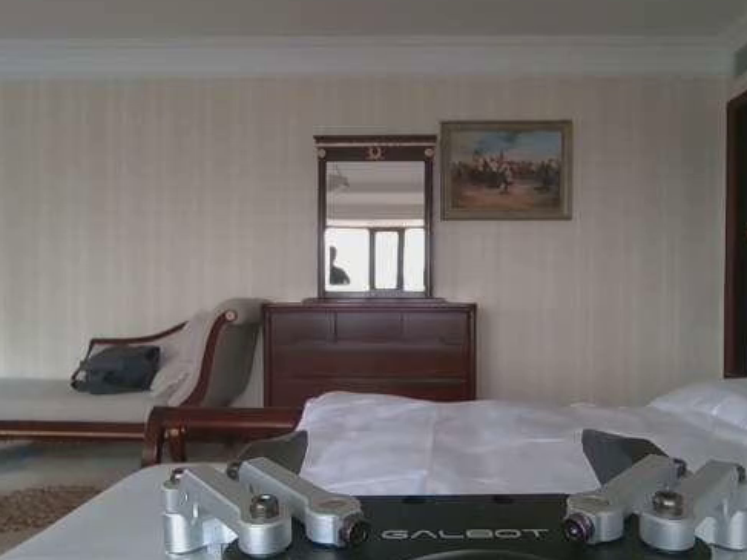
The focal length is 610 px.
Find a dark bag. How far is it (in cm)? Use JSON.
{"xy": [123, 368], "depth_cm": 319.3}
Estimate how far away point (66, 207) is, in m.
3.736
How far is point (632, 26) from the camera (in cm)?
350.9
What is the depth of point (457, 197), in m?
3.705
